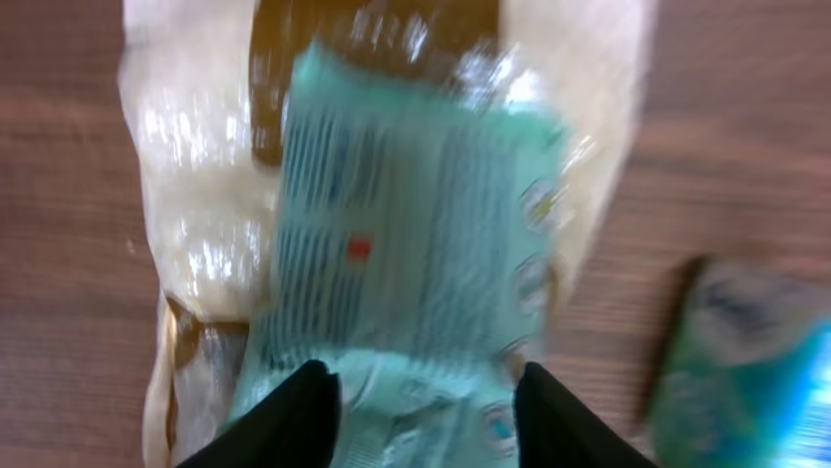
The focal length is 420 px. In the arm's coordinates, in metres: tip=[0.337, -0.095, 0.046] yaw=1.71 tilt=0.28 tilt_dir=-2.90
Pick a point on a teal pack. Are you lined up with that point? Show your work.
Teal pack: pixel (420, 213)
Where the gripper would land: (418, 305)
Gap right in the image ~ 0.001 m
Gap up in the image ~ 0.035 m
Image right, in the arm's axes = (cos(yaw), sin(yaw)) = (cos(1.71), sin(1.71)) = (-0.139, 0.990)
Image up, in the arm's axes = (-sin(yaw), cos(yaw)) = (-0.990, -0.139)
Move = gap right * image right + gap up * image up = 0.001 * (-0.139, 0.990) + 0.035 * (-0.990, -0.139) = (-0.035, -0.004) m
Target = tip + move = (0.337, -0.095) + (-0.035, -0.004) = (0.302, -0.099) m
Distance to move = sqrt((-0.035)**2 + (-0.004)**2) = 0.035 m
Lined up (within 0.02 m)? 0.035 >= 0.02, so no
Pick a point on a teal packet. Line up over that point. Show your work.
Teal packet: pixel (743, 401)
Where the gripper would land: (418, 305)
Gap right in the image ~ 0.084 m
Gap up in the image ~ -0.009 m
Image right, in the arm's axes = (cos(yaw), sin(yaw)) = (cos(1.71), sin(1.71)) = (-0.139, 0.990)
Image up, in the arm's axes = (-sin(yaw), cos(yaw)) = (-0.990, -0.139)
Move = gap right * image right + gap up * image up = 0.084 * (-0.139, 0.990) + (-0.009) * (-0.990, -0.139) = (-0.003, 0.084) m
Target = tip + move = (0.337, -0.095) + (-0.003, 0.084) = (0.334, -0.011) m
Distance to move = sqrt((-0.003)**2 + 0.084**2) = 0.084 m
Lined up before moving (within 0.02 m)? 0.084 >= 0.02, so no
